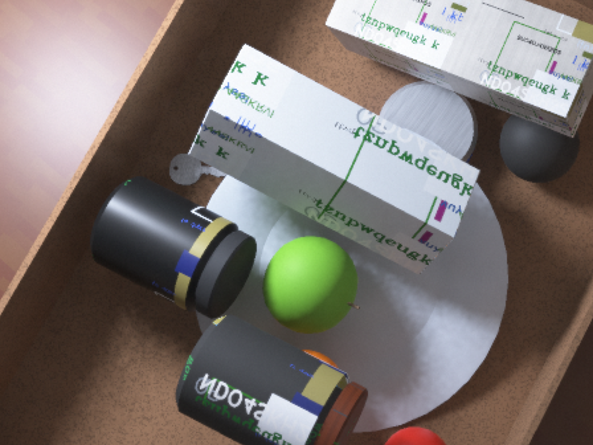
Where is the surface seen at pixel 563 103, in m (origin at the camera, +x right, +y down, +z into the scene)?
(0.203, -0.090, 0.943)

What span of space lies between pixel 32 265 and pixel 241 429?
0.208m

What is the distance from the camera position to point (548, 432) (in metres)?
1.033

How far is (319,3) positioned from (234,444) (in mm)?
390

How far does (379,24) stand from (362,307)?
0.765ft

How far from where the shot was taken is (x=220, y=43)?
1.106 meters

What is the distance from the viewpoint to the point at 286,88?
94.0 cm

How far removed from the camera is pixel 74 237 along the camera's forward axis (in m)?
1.032

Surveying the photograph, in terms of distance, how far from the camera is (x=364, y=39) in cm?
99.9

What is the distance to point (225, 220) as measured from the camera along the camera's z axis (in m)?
0.980

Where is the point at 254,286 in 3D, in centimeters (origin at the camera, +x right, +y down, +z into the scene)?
(-3.5, 5.3, 104.3)

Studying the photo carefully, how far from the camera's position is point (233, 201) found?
1.030 meters

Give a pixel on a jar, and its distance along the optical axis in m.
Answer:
(270, 396), 0.895 m

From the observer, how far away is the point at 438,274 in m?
1.032
